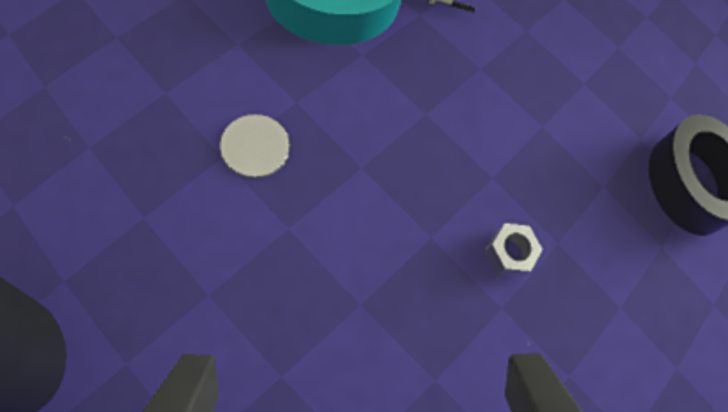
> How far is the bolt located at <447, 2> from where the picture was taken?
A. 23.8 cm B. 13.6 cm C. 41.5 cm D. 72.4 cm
A
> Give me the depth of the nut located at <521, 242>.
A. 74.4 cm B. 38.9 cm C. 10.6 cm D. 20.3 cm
D
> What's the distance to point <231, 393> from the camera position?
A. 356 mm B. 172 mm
B
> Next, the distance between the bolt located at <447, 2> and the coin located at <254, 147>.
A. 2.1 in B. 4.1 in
B
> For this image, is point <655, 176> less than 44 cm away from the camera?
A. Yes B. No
A
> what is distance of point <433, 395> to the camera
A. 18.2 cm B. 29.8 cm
A
